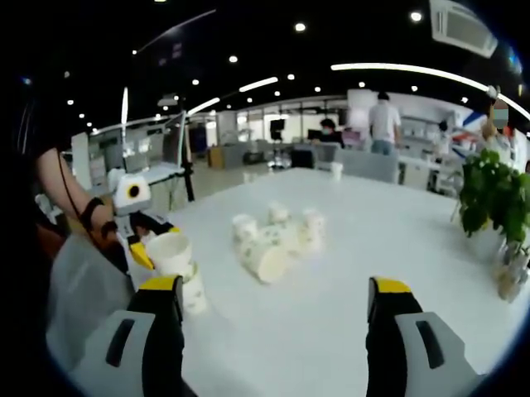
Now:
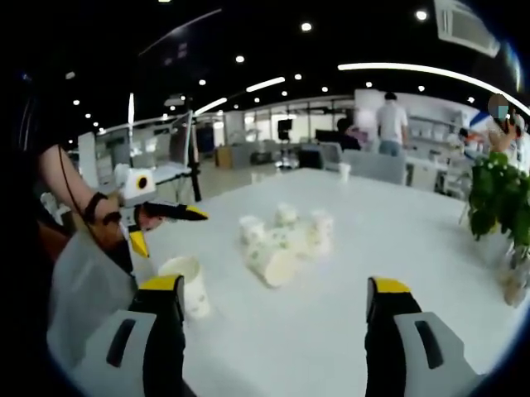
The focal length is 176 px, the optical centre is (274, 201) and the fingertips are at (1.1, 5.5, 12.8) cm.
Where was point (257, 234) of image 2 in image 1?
[249, 232]
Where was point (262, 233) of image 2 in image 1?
[254, 231]
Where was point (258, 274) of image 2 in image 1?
[252, 271]
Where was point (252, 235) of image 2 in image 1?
[244, 233]
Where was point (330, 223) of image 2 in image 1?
[320, 221]
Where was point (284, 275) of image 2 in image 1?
[277, 272]
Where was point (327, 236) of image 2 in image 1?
[318, 233]
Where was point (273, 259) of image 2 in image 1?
[265, 256]
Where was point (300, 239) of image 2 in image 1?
[292, 236]
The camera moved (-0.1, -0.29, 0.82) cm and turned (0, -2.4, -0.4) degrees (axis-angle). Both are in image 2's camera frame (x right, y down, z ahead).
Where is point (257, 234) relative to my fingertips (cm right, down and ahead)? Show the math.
Same point in image 1: (249, 232)
Lens distortion: small
With the camera's turn undone = (249, 232) rotated by (0, 2.4, 0.4) degrees = (256, 232)
Disparity in y = 232 - 234 = -2 px, too small to triangulate
Depth by eye ≈ 35.6 cm
Right of the camera = (x - centre x) × depth / focal length = (257 - 274) × 35.6 / 176 = -3.4 cm
Down from the camera = (y - centre y) × depth / focal length = (234 - 201) × 35.6 / 176 = 6.7 cm
From the fingertips = (right, down, depth) - fingertips = (-3.4, 6.7, 35.6) - (1.1, 5.5, 12.8) = (-4.5, 1.2, 22.8) cm
Would closing now pinch that exact spot? no
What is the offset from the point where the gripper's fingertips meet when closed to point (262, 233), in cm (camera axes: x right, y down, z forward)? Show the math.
Same point in image 1: (254, 231)
Lens distortion: small
With the camera's turn undone = (254, 231) rotated by (0, 2.4, 0.4) degrees = (261, 231)
Disparity in y = 231 - 233 = -2 px, too small to triangulate
Depth by eye ≈ 36.3 cm
Right of the camera ≈ -2.5 cm
Down from the camera ≈ 6.8 cm
From the fingertips = (right, down, depth) - fingertips = (-2.5, 6.8, 36.3) - (1.1, 5.5, 12.8) = (-3.6, 1.3, 23.5) cm
Would closing now pinch that exact spot? no
